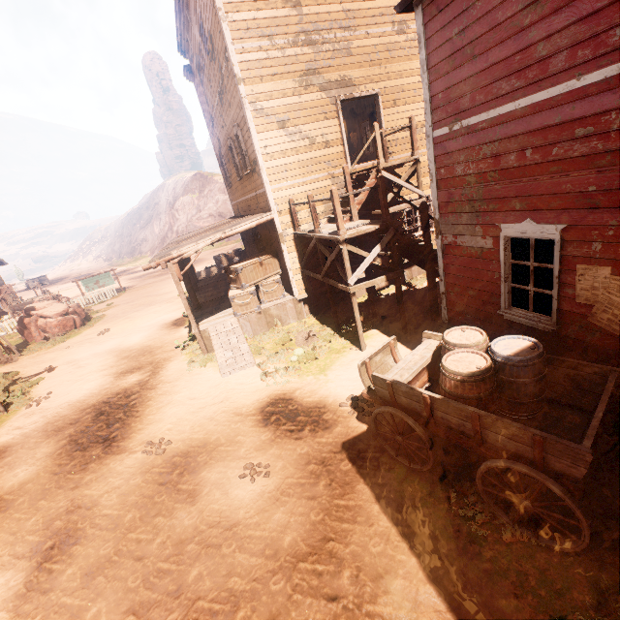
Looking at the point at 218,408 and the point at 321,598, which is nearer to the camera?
the point at 321,598

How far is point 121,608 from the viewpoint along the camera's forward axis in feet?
13.9

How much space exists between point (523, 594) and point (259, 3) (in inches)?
554

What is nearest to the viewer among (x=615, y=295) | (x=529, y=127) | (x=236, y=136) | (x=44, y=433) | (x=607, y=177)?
(x=607, y=177)

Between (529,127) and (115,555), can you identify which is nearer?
(529,127)

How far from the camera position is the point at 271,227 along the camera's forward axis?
1174cm

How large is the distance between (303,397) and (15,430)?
361 inches

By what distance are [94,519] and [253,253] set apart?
14229mm

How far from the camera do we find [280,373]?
29.4 ft

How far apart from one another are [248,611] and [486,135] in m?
7.52

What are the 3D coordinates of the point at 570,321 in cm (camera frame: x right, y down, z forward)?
(392, 17, 468)

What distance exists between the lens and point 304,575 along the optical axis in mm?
4090

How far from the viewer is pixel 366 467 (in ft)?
17.7

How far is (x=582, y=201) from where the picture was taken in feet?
13.2

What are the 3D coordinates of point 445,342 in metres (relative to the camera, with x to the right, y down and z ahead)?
(2.10, 0.50, 4.82)

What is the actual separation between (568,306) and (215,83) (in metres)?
14.2

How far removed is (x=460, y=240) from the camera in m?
6.11

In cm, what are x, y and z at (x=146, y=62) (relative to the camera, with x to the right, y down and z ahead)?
(-3887, -5893, 7381)

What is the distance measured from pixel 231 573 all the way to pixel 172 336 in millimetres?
11267

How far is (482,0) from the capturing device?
4324 millimetres

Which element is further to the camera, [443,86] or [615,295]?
[443,86]

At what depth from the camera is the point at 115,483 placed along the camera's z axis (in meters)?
6.43

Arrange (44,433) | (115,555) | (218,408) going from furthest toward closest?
1. (44,433)
2. (218,408)
3. (115,555)
